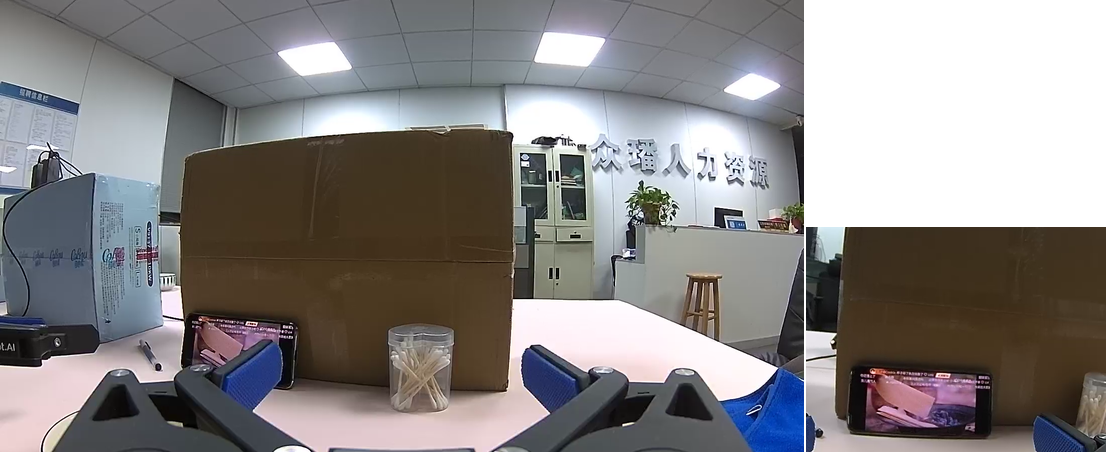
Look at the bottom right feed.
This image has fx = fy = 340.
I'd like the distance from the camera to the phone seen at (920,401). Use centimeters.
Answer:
37.7 centimeters.
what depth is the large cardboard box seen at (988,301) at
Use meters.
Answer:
0.390 meters.
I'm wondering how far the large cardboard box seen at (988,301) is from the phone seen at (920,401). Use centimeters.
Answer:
13.8 centimeters.
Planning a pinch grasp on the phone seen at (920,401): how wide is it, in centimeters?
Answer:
7.6 centimeters.
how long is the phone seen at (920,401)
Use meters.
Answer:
0.163 meters.
